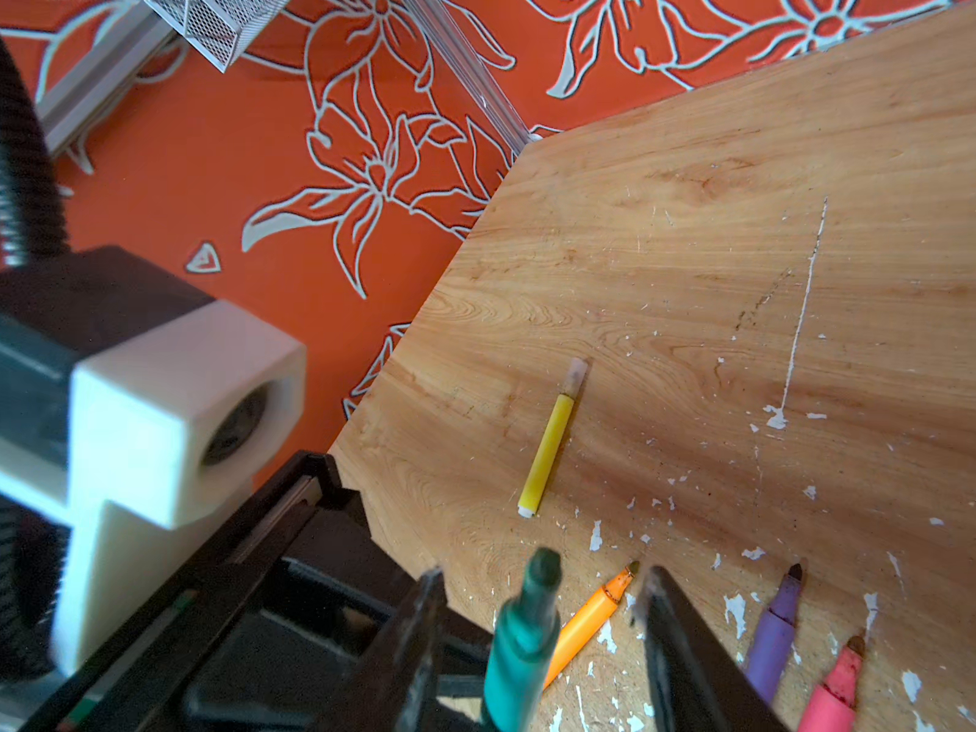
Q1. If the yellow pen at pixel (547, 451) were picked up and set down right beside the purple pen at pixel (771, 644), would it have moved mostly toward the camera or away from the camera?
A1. Toward the camera

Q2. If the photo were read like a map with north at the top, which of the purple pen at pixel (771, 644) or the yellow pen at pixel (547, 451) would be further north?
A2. The yellow pen

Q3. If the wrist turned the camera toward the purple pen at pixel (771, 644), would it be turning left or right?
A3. Right

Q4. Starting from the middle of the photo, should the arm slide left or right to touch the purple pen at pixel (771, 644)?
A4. Right

